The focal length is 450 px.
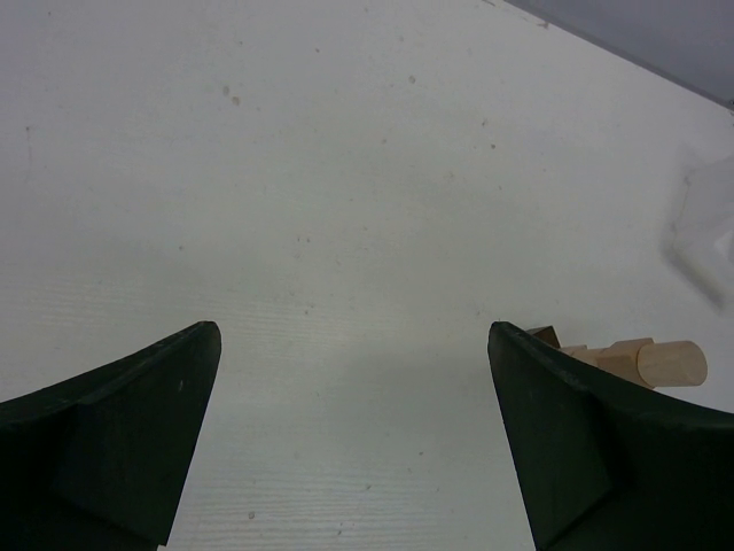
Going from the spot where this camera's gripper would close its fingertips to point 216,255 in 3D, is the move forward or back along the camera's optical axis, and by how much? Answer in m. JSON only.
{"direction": "forward", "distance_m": 0.179}

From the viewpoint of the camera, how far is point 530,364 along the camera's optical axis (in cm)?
10.8

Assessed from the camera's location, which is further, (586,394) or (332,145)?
(332,145)

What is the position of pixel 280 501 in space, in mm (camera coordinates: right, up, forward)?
(-64, -152, 304)

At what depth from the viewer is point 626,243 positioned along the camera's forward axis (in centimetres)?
52.0

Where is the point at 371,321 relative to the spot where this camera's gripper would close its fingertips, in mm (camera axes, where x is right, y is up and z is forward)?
(5, -10, 216)

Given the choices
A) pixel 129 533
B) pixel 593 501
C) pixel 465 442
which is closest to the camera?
pixel 593 501

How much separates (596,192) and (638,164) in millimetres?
101

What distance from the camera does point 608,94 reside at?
0.576 metres

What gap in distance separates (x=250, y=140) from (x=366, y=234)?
0.121 m

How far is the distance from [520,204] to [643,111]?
0.295m

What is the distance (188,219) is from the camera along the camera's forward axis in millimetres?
325

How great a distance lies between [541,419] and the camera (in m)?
0.100

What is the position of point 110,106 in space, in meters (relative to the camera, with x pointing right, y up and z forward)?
(-0.192, 0.126, 0.322)

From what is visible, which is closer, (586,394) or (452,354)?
(586,394)

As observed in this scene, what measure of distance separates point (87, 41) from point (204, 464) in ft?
1.034

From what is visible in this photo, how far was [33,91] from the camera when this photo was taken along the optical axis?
304 mm

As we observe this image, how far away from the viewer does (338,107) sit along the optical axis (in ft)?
1.318

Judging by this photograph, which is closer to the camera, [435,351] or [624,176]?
[435,351]

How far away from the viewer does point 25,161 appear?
292 mm

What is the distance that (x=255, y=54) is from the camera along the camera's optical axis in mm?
381

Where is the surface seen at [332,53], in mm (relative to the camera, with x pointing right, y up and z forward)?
(-39, 210, 413)

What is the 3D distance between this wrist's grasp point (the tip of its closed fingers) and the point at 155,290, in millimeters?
212

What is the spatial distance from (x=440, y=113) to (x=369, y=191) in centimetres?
12.8

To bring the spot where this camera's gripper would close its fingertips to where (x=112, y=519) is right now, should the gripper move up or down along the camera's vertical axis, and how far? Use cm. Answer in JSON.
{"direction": "down", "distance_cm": 2.6}

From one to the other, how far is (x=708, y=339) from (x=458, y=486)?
1.330 feet

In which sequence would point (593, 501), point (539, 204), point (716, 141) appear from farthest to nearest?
1. point (716, 141)
2. point (539, 204)
3. point (593, 501)
